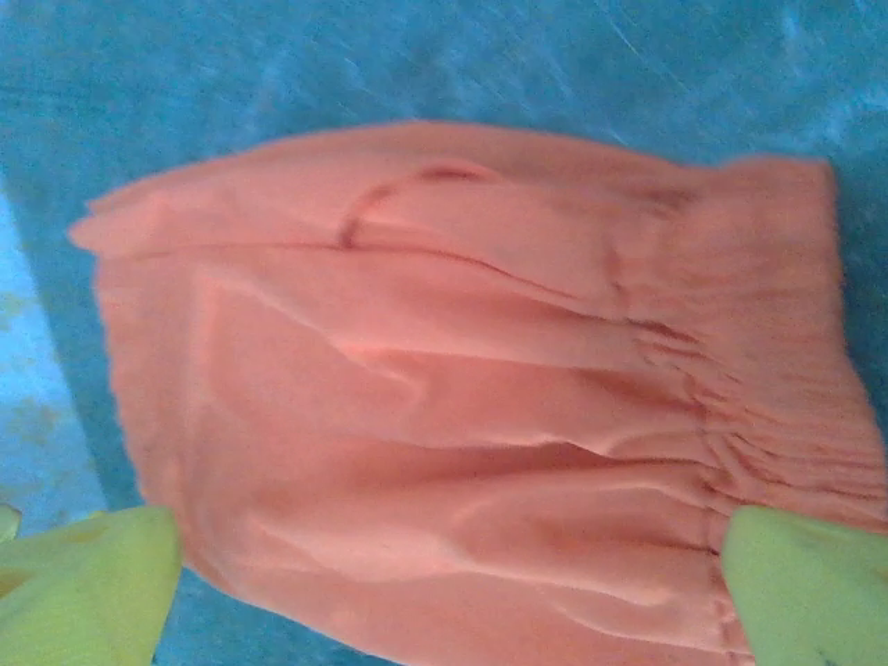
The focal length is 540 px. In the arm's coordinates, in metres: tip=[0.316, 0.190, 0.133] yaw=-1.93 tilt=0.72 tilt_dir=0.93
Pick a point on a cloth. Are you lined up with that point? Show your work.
Cloth: at (458, 382)
Spot straight below the gripper: (650, 381)
Offset right in the image ≈ -0.068 m
Offset up in the image ≈ -0.014 m
Image right, in the arm's axes = (cos(yaw), sin(yaw)) = (cos(-1.93), sin(-1.93)) = (-0.352, -0.936)
Image up, in the arm's axes = (-sin(yaw), cos(yaw)) = (0.936, -0.352)
Move = offset right · image right + offset up · image up = -0.068 · (-0.352, -0.936) + (-0.014) · (0.936, -0.352) = (0.011, 0.069) m
Goal = tip + move = (0.316, 0.190) + (0.011, 0.069) = (0.327, 0.259) m
Length of the move = √(0.011² + 0.069²) = 0.070 m
Lined up (within 0.02 m)? 0.070 ≥ 0.02, so no
